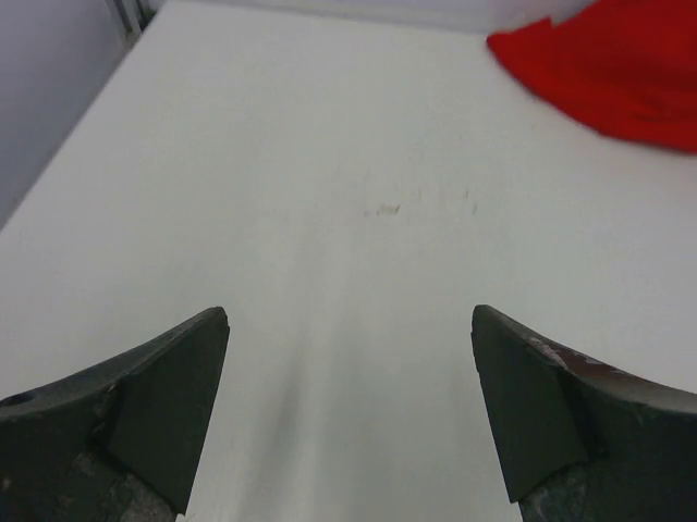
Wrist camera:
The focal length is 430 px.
What's the range from the camera to the spot at (x=57, y=497), in cm? 6.4 centimetres, roughly.
Need depth of the spot at (x=176, y=276) from the camera. Give it in cm. Somewhere near 27.5 centimetres.
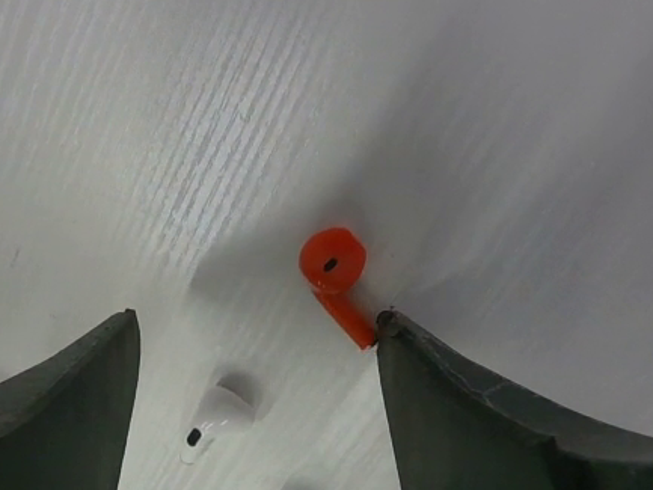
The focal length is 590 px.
What's the range from the camera to the spot at (x=522, y=171), in cm? 13.7 centimetres, roughly.
Need depth of the spot at (x=368, y=397) from the camera. Give it in cm. Somewhere near 16.1 centimetres.
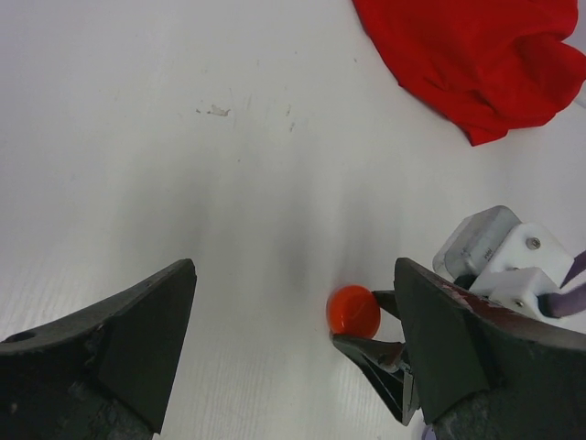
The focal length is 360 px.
What's the range from the camera to the spot at (x=295, y=319), in cm? 29.1 centimetres, roughly.
Need depth of the spot at (x=320, y=192) from the camera. Give it in cm. Somewhere near 32.7 centimetres.
